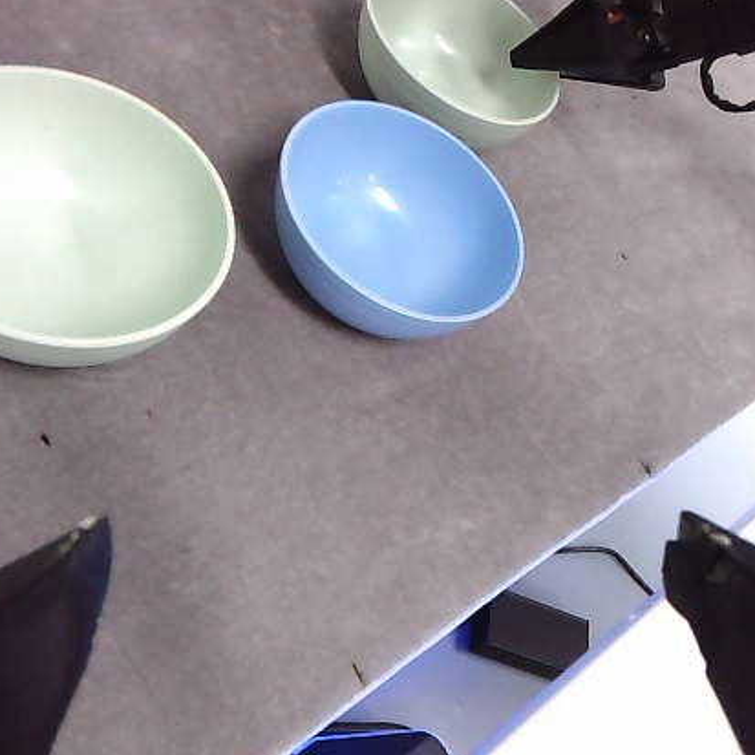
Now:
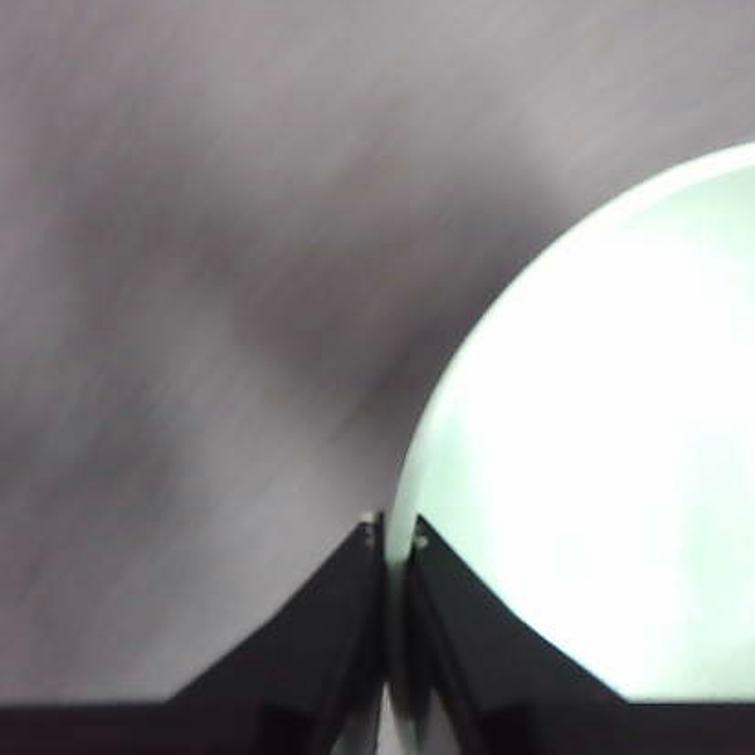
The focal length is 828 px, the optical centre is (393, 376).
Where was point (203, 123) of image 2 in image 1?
out of view
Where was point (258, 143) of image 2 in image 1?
[8, 18]
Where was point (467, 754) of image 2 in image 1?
on the gripper
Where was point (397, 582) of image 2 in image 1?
on the gripper
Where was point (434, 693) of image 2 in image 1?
on the gripper
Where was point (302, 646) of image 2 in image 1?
on the gripper
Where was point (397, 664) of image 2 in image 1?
on the gripper
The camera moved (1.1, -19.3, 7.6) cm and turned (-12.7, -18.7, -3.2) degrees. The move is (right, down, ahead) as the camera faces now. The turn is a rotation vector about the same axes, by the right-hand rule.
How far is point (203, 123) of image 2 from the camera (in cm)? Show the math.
In image 1: out of view, so can't triangulate
Estimated depth ≈ 34.3 cm
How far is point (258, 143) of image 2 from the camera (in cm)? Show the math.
In image 1: (8, 18)
Lens distortion: small
Corrected for the turn = (8, 18) rotated by (12.7, 18.7, 3.2) degrees = (301, -195)
Disparity in y = -195 − 143 = -338 px
Pixels from centre = -195 − 376 = -571 px
Depth = (focal length × move down − pixels from centre × move ahead) ÷ disparity = (828 × (-19.3) − (-571) × 7.6) ÷ (-338) = (-15980.4 − (-4339.6)) ÷ (-338) = -11640.8 ÷ (-338) = 34.4 cm
